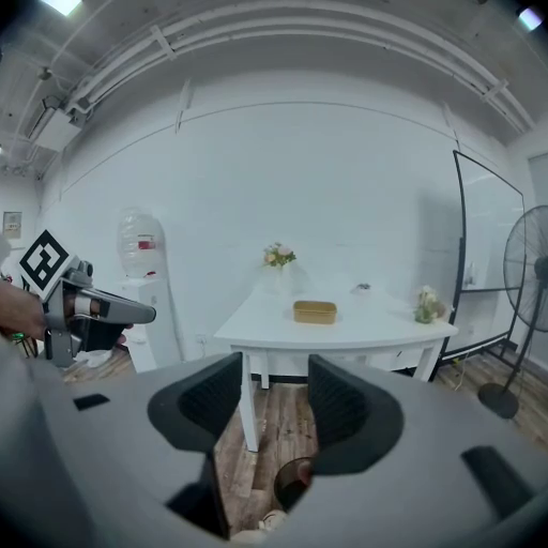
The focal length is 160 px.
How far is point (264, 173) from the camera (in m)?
0.952
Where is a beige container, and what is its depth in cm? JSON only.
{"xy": [320, 313], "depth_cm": 55.4}
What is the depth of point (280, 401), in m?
0.954
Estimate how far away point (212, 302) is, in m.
1.095
